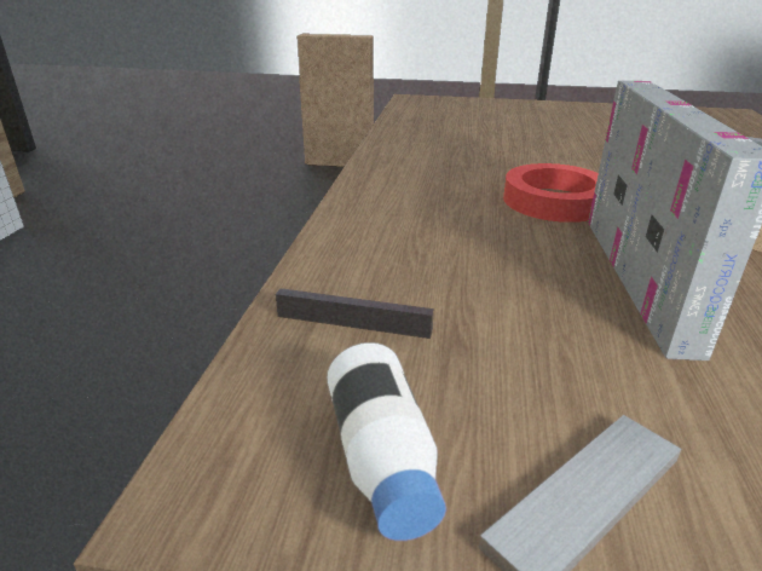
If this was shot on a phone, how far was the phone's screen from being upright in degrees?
31

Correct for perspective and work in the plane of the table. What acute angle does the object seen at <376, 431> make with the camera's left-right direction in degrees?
76

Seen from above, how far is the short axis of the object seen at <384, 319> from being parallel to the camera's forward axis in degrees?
14

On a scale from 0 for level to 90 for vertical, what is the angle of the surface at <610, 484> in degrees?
0

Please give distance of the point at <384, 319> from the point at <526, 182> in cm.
31.6

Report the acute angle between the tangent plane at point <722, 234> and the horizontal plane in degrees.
90

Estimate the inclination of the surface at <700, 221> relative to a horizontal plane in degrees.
90

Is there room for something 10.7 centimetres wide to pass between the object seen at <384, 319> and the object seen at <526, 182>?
Yes

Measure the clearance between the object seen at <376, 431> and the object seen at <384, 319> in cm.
6.2

